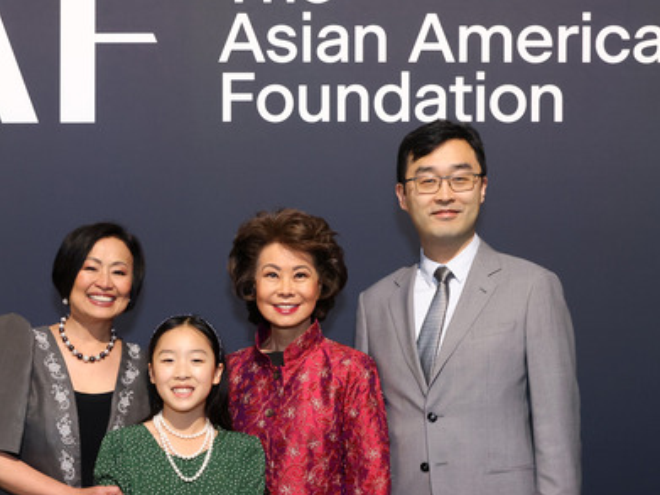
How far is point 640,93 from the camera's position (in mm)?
3607

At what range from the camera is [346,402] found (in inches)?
99.9

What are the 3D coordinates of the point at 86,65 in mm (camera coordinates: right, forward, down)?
(-828, 3461, -621)

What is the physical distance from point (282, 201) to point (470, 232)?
927 millimetres

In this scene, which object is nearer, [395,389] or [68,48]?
[395,389]

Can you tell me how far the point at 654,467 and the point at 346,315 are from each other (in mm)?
1156

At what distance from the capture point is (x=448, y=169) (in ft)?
8.96

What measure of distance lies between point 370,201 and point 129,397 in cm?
120

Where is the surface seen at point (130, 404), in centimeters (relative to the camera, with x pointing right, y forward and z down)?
(-53, 268, 42)

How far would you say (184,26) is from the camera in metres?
3.49

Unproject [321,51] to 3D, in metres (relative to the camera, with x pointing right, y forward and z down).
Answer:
(-0.03, 3.51, -0.66)

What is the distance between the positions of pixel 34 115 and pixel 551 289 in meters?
1.84

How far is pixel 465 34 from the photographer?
3.56 meters

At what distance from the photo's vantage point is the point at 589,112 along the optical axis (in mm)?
3591

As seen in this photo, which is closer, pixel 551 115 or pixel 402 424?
pixel 402 424

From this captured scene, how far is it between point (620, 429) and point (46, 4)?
7.97 feet

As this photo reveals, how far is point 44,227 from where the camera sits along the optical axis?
11.3 feet

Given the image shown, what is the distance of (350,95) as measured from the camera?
352cm

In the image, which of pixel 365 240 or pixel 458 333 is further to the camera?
pixel 365 240

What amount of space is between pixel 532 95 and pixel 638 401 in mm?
1096

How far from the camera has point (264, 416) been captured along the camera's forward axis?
8.40 feet
